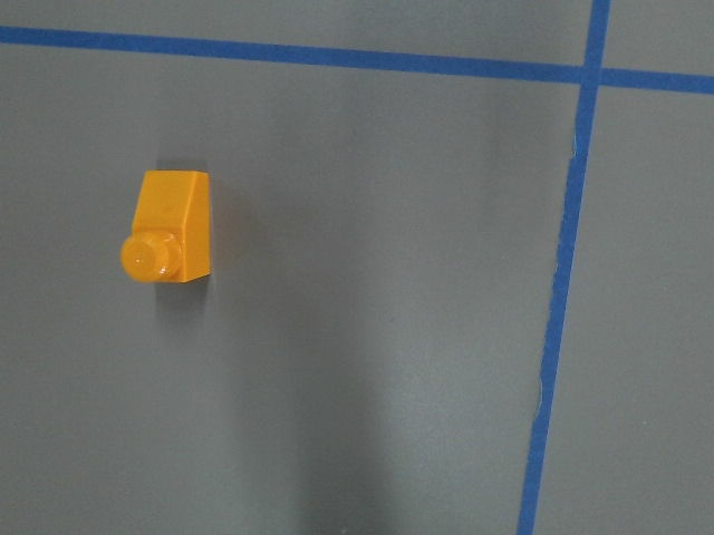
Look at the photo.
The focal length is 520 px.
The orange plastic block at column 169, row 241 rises 2.1 inches from the tabletop.
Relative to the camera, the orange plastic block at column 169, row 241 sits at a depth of 11.1 inches.
